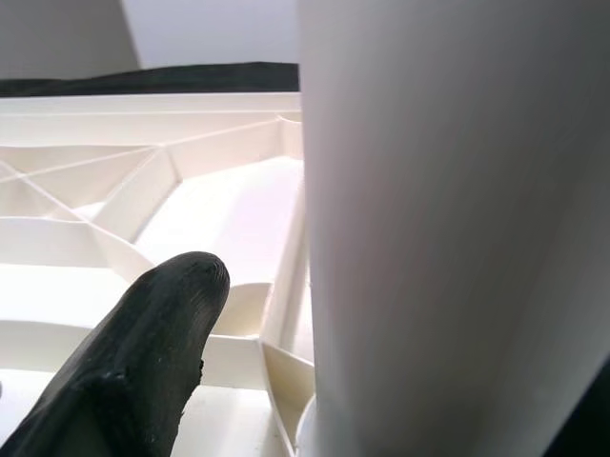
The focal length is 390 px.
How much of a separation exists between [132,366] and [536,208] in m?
0.06

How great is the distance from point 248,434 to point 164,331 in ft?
0.23

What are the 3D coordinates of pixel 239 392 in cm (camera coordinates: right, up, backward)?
(-2.2, -5.7, -12.9)

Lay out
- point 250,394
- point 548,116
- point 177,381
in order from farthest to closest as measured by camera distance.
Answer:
1. point 250,394
2. point 177,381
3. point 548,116

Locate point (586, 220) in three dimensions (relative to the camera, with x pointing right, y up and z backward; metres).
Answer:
(0.038, 0.001, -0.051)

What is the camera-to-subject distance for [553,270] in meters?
0.05

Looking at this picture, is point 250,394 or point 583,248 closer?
point 583,248

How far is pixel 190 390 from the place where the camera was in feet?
0.25

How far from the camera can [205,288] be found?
3.24 inches

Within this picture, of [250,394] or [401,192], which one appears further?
[250,394]

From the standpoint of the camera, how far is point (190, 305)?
7.6 centimetres

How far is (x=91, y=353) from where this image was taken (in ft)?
0.20

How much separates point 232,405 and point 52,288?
0.412 feet

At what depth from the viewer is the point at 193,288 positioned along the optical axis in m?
0.08

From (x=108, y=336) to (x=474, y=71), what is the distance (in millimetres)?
66

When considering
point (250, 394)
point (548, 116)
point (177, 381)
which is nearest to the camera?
point (548, 116)

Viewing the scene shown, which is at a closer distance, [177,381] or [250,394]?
[177,381]

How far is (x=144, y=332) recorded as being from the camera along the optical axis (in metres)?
0.06

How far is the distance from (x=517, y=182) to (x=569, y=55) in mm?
15

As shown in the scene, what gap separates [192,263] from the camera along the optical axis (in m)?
0.09

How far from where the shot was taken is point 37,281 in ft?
0.64

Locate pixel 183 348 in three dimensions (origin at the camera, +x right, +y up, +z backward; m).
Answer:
(-0.022, -0.023, -0.071)
